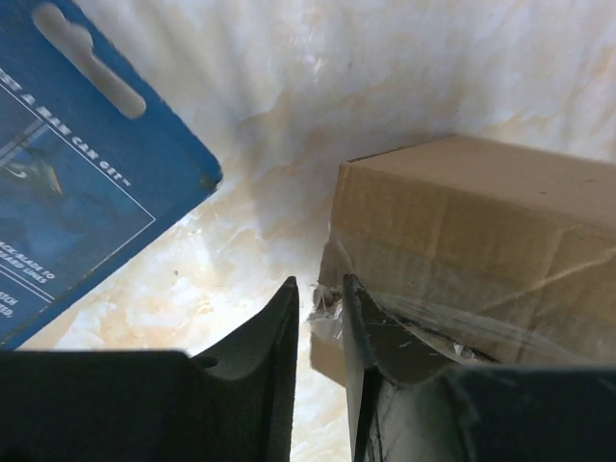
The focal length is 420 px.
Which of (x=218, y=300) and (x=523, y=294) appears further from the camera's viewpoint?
(x=218, y=300)

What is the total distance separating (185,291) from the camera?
213mm

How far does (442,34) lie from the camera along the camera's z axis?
202 mm

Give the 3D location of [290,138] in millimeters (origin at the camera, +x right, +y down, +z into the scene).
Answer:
(-8, -44, 197)

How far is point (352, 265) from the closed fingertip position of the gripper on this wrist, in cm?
1.3

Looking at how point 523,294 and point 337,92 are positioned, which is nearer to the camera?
point 523,294

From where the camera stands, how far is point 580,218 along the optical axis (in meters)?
0.108

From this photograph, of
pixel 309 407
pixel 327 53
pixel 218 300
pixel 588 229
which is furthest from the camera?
pixel 309 407

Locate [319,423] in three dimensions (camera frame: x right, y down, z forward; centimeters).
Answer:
(0.8, 14.1, 30.5)

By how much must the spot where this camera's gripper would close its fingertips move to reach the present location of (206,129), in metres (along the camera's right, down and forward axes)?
(-0.049, -0.063, 0.032)

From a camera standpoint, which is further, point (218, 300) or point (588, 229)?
point (218, 300)

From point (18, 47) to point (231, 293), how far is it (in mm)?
142

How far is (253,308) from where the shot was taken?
0.234m

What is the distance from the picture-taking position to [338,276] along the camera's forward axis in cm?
15.5

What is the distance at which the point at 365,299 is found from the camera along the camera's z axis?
0.119 m

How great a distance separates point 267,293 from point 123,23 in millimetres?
144

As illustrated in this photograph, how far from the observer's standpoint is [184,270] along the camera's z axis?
208 millimetres

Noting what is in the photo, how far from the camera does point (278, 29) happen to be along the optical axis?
0.174m

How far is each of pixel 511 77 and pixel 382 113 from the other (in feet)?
0.277

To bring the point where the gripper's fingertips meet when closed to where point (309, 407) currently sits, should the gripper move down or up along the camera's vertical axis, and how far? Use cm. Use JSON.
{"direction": "down", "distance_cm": 10.6}

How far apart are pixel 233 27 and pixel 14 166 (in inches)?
3.70

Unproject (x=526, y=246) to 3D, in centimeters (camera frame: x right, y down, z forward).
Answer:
(6.1, 0.4, 11.4)

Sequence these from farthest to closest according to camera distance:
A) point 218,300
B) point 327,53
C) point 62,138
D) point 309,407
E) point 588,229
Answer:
1. point 309,407
2. point 218,300
3. point 327,53
4. point 62,138
5. point 588,229

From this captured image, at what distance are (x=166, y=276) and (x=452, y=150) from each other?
14.8cm

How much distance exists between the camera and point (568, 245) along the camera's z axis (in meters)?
0.108

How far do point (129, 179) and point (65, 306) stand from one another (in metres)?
0.058

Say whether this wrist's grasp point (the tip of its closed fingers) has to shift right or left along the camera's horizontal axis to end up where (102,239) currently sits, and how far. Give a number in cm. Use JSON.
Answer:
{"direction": "left", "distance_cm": 8.0}
